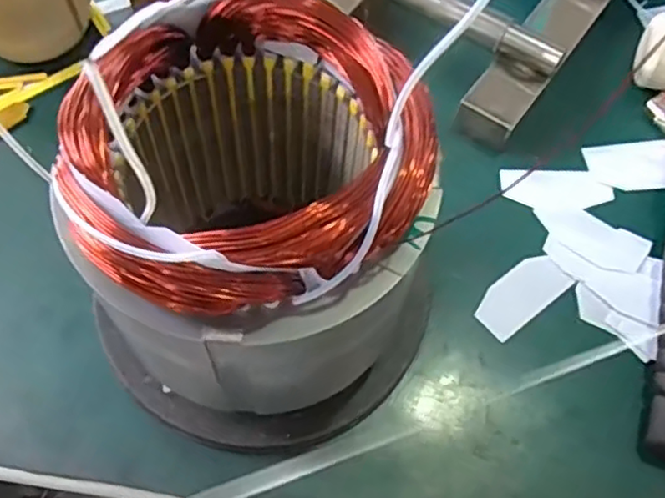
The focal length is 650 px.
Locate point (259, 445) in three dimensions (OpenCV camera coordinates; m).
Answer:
(-0.039, 0.106, 0.341)

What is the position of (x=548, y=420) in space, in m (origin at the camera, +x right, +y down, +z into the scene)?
(0.122, 0.098, 0.375)

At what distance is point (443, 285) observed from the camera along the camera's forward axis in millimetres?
398

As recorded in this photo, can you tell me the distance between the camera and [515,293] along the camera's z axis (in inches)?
15.82

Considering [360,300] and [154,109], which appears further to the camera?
[154,109]

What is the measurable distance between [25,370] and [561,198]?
350mm

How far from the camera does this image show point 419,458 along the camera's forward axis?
354 millimetres

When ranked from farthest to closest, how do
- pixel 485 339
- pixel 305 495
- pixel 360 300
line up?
pixel 485 339 > pixel 305 495 > pixel 360 300

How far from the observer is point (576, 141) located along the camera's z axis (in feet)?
1.496

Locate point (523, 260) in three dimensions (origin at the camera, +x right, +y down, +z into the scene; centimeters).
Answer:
(11.6, 0.8, 41.2)

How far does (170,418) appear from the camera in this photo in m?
0.352

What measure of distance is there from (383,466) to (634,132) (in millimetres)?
283

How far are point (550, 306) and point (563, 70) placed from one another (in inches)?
7.28

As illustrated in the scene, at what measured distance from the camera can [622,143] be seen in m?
0.457

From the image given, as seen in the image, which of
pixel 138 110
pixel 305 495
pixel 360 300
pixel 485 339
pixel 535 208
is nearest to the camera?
pixel 360 300

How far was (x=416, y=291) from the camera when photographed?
1.285 ft

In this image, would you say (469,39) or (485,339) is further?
(469,39)

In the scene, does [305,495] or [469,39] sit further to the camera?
[469,39]

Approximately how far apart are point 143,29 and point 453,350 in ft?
0.785

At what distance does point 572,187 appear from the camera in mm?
438

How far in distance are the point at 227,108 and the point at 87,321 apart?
0.167 m

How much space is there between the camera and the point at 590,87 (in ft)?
1.567
